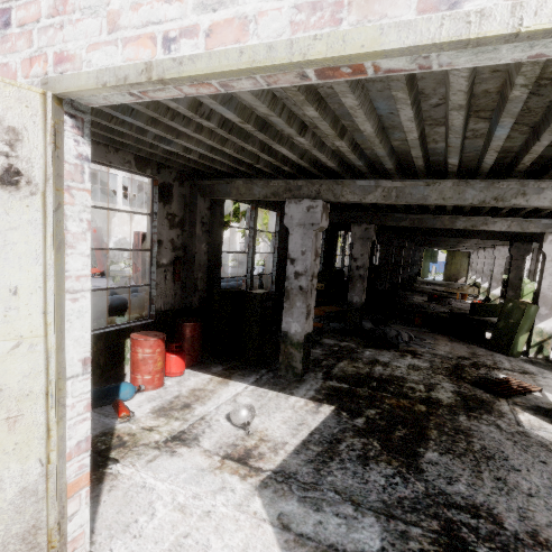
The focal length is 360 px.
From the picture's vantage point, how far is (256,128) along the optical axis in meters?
5.12

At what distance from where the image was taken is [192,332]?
8.25 metres

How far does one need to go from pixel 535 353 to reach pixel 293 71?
12.5 m

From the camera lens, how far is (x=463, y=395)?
7575mm

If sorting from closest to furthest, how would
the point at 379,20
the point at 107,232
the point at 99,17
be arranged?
the point at 379,20 < the point at 99,17 < the point at 107,232

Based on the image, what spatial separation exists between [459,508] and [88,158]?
5.34 m

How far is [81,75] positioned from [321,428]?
17.9 feet

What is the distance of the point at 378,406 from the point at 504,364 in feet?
19.1

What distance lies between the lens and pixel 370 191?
23.4 feet

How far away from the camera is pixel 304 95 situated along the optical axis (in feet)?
12.8

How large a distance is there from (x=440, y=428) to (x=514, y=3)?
6218 millimetres

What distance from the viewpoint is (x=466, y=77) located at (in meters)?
3.16

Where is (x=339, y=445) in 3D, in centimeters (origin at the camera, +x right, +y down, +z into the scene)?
(97, 259, 528)

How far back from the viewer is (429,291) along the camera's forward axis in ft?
99.4

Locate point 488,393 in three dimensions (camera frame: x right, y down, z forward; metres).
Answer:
(4.82, 2.67, 7.80)

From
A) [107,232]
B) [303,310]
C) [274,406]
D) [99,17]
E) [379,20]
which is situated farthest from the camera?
[107,232]

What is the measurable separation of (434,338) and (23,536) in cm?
1276

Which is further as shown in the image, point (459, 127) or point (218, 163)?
point (218, 163)

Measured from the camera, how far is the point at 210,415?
19.7 feet

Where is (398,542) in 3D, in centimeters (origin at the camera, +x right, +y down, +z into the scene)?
(128, 277, 352)

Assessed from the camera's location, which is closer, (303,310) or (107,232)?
(303,310)

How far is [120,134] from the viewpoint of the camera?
626 cm

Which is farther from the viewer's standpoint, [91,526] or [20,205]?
[91,526]
